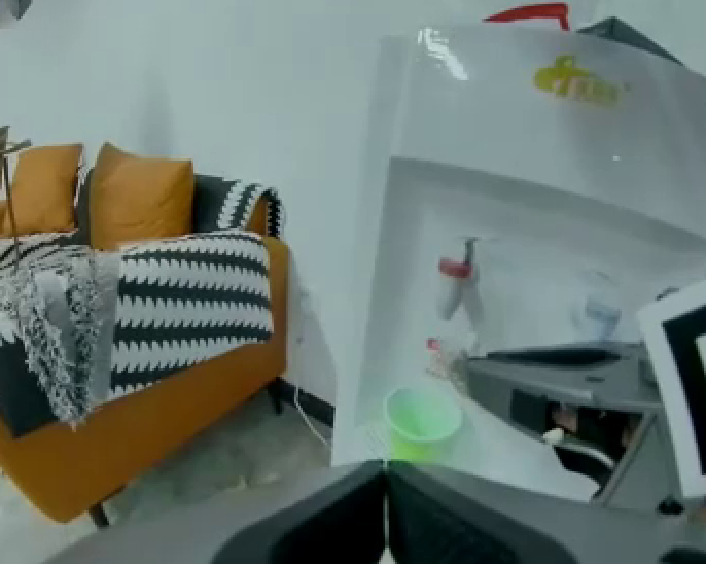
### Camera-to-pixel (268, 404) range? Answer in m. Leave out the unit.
0.906

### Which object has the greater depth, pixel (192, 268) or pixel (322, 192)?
pixel (322, 192)

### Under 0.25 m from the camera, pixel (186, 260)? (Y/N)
N.

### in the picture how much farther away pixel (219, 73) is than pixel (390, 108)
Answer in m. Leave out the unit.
0.528

